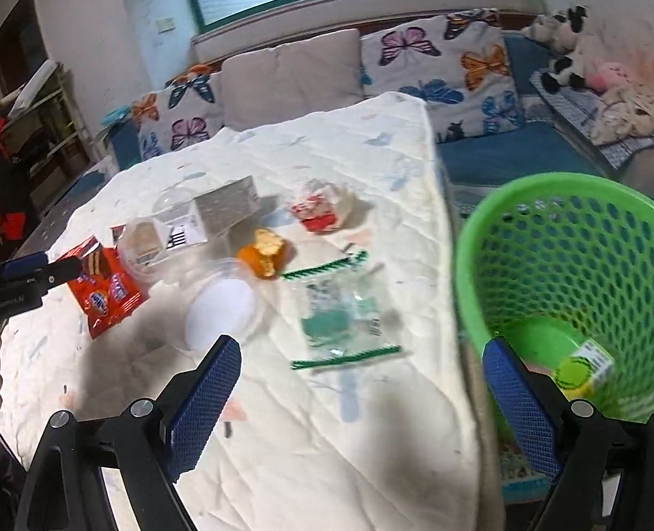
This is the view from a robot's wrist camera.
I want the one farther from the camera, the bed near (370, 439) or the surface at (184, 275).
the surface at (184, 275)
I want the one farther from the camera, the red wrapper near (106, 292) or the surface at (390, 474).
the red wrapper near (106, 292)
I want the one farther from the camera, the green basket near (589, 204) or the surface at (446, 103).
the surface at (446, 103)
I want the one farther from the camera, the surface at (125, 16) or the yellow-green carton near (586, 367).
the surface at (125, 16)
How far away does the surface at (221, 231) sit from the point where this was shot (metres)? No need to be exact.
0.30 m
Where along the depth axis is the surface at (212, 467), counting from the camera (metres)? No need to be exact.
0.17 m
